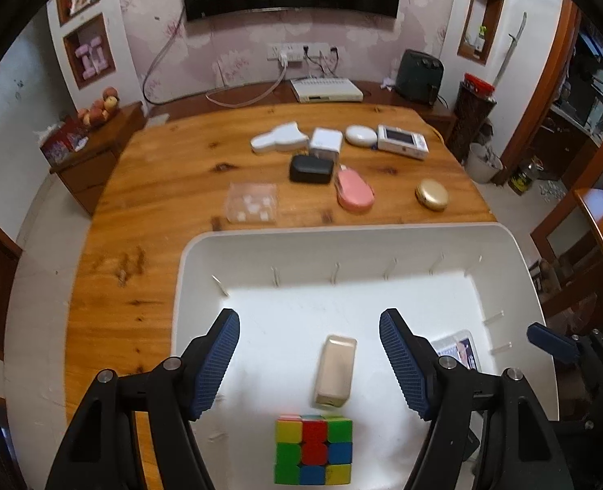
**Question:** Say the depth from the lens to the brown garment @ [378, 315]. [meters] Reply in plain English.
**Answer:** I can't see the brown garment here.

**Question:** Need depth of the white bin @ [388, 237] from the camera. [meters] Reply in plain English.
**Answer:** Roughly 0.196 m from the viewpoint.

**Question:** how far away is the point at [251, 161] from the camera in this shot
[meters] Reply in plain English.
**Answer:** About 0.353 m.

